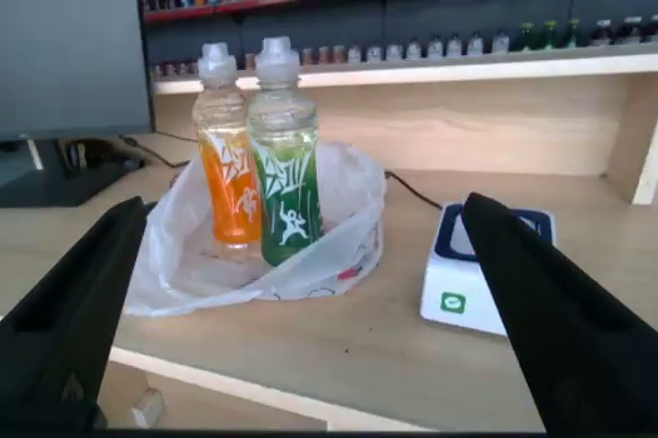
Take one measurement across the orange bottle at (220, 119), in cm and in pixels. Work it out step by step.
Physical size ≈ 22.7 cm
Endpoints: (210, 43), (239, 249)
Apparent size = √((239 − 210)² + (249 − 43)²) = 208 px
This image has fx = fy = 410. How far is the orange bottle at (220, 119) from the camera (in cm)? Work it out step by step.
Distance = focal length × physical size ÷ apparent size = 410 × 22.7 ÷ 208 = 44.7 cm
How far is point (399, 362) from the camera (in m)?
0.33
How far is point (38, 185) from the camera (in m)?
0.80
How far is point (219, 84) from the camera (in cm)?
42.0
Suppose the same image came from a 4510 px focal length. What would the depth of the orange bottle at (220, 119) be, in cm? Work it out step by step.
Distance = focal length × physical size ÷ apparent size = 4510 × 22.7 ÷ 208 = 492.2 cm
